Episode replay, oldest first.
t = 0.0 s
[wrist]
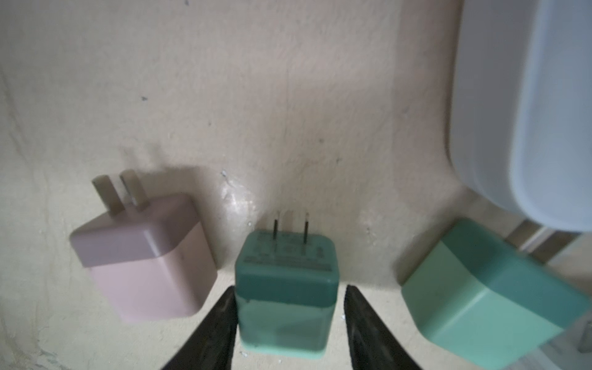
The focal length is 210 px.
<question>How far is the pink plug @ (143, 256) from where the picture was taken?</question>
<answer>77 millimeters</answer>
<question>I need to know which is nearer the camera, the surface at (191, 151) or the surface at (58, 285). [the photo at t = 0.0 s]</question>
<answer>The surface at (191, 151)</answer>
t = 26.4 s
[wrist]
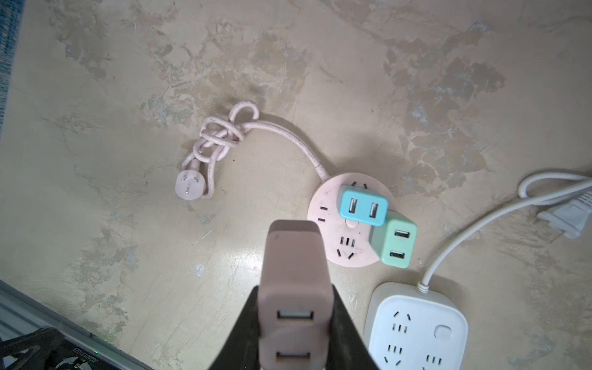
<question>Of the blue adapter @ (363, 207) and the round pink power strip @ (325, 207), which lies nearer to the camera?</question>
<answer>The blue adapter</answer>
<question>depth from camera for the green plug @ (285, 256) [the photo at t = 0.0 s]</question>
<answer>85 millimeters</answer>
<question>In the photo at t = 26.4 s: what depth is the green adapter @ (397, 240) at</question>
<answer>182 millimeters</answer>
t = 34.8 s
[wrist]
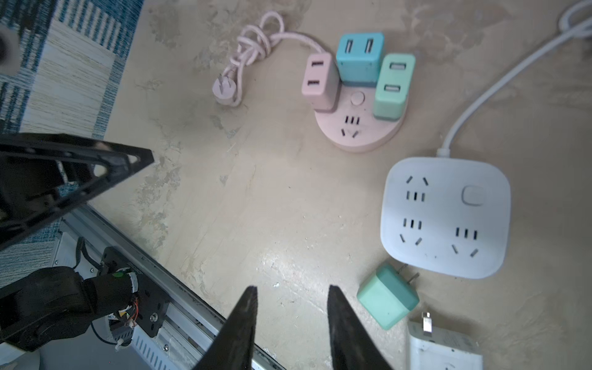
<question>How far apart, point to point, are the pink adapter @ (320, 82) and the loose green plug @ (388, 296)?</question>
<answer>206 millimeters</answer>
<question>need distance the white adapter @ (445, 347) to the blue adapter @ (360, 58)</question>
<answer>250 millimeters</answer>
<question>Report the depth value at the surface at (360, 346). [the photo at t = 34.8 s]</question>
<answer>63 millimeters</answer>
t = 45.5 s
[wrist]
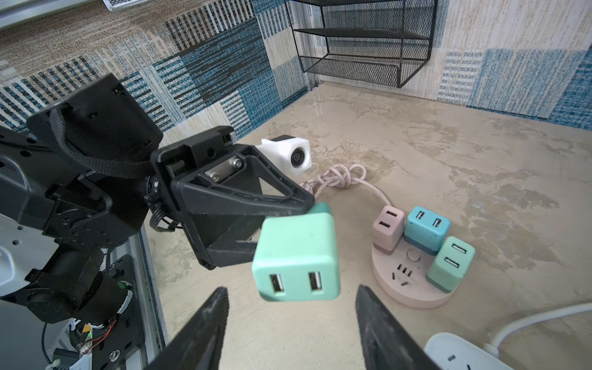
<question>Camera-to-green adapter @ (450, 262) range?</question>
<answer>212 millimeters</answer>
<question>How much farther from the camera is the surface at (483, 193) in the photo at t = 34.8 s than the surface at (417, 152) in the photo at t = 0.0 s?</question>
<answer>95 millimeters</answer>
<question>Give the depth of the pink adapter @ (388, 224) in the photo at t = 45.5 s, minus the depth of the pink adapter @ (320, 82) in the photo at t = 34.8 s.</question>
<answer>54 millimeters</answer>
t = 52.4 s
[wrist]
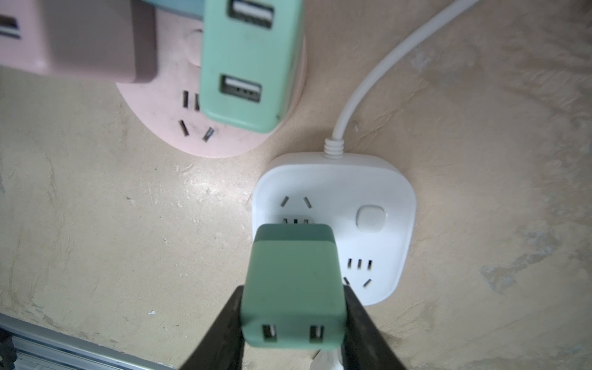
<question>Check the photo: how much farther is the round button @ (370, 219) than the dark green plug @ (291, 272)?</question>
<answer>34 millimeters</answer>
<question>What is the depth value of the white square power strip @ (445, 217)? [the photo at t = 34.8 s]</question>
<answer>189 millimeters</answer>
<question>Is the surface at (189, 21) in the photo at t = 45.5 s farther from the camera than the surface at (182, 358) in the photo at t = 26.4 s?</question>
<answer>Yep</answer>
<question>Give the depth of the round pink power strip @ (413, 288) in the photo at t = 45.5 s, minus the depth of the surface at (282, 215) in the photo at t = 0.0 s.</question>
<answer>145 millimeters</answer>
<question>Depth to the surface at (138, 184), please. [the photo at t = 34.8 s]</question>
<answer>415 millimeters</answer>
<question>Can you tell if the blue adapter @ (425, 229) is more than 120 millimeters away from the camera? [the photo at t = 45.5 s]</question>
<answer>Yep</answer>
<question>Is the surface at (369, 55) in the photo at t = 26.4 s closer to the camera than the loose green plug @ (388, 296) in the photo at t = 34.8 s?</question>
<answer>Nope</answer>
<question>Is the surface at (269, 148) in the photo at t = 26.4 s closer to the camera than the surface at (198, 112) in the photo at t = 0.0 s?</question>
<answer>Nope</answer>
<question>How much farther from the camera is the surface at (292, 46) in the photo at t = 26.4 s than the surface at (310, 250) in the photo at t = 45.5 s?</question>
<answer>158 millimeters</answer>
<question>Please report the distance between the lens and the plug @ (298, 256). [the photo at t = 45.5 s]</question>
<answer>94 millimeters</answer>
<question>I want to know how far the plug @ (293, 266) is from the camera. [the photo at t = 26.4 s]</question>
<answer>77 millimeters</answer>
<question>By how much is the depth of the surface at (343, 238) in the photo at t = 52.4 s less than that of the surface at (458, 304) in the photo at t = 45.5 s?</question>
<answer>120 millimeters</answer>
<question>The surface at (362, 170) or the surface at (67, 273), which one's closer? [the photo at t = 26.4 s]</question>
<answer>The surface at (362, 170)</answer>
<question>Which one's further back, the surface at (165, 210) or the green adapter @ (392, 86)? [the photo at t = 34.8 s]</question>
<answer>The surface at (165, 210)</answer>
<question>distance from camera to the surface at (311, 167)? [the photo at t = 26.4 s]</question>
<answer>262 millimeters</answer>
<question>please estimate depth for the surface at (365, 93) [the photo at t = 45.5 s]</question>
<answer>632 millimeters</answer>
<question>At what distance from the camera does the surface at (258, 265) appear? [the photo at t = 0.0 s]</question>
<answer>80 millimeters</answer>
